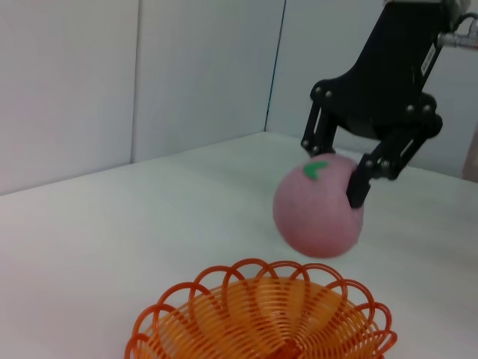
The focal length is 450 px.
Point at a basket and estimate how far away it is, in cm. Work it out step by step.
Pixel: (267, 315)
Edges: (147, 308), (387, 308)
Size in the image = 387 − 147 = 240 px
Physical size ≈ 16.2 cm
Depth = focal length × physical size / size in the image = 450 × 16.2 / 240 = 30.4 cm
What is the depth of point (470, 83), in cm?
74.0
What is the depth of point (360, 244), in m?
0.48
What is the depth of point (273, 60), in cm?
86.4
